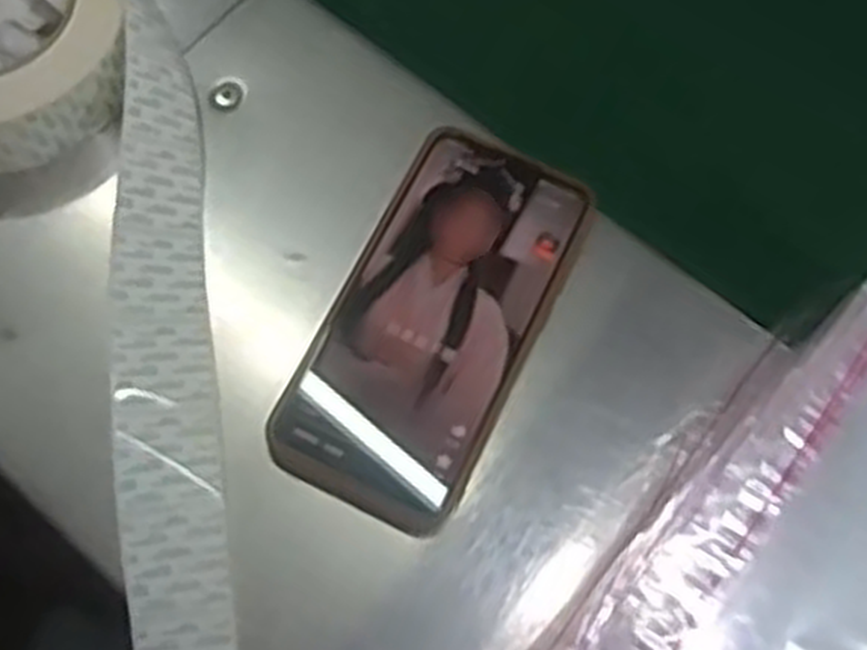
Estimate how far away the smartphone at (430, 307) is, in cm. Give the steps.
Opposite edges: (516, 154), (343, 501)
Actual size across the line of sight ≈ 15.4 cm
Size in pixels = √((516 − 343)² + (501 − 154)²) = 388 px
Focal length ≈ 1130 px
Depth = focal length × actual size ÷ size in pixels = 1130 × 15.4 ÷ 388 = 44.9 cm
